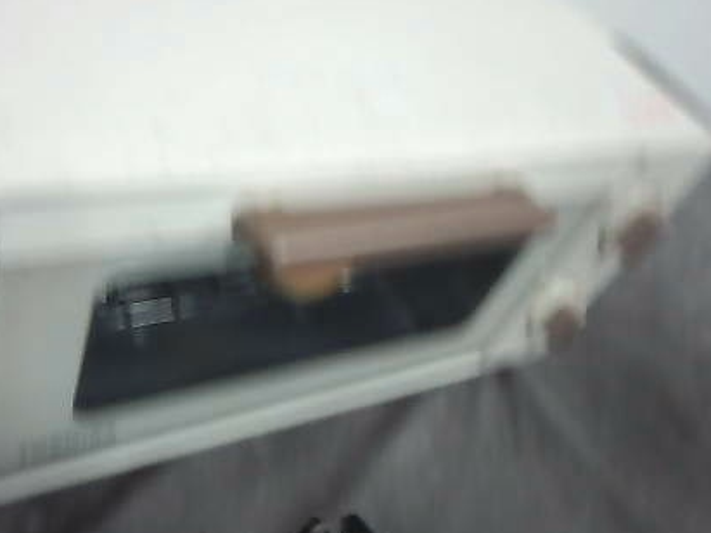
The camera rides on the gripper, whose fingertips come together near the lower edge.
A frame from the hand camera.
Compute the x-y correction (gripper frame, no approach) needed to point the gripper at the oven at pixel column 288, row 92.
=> Left 17mm, up 60mm.
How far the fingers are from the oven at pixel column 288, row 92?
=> 191mm.
